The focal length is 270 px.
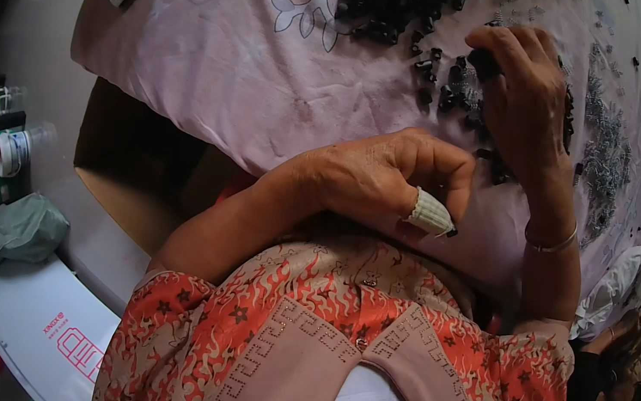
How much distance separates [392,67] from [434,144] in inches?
3.46

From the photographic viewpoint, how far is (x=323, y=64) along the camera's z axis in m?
0.21

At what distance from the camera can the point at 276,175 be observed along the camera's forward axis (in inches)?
7.98

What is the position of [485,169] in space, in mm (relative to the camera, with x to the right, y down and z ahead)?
(165, -29, 226)

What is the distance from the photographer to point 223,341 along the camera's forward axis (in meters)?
0.14

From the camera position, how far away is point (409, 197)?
0.17 m

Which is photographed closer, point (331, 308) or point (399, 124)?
point (331, 308)

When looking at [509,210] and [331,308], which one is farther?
[509,210]

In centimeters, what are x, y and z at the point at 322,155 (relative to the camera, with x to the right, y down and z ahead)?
(0.1, -3.2, 18.5)

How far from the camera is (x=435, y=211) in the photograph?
17.0 cm

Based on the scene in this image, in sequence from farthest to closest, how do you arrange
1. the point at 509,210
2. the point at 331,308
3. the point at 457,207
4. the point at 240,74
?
the point at 509,210, the point at 240,74, the point at 331,308, the point at 457,207

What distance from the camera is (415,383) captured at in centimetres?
13.0

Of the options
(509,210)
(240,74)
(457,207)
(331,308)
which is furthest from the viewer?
(509,210)

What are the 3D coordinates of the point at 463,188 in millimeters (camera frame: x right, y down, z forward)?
(100, -7, 165)

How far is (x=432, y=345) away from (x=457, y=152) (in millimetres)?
149

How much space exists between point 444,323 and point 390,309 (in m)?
0.06

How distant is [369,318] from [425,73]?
20.8 centimetres

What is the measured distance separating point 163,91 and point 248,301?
0.22 meters

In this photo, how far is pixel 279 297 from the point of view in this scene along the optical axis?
0.19 m

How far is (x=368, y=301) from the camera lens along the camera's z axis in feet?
0.61

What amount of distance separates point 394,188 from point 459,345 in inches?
6.19

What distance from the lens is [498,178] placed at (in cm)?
22.5
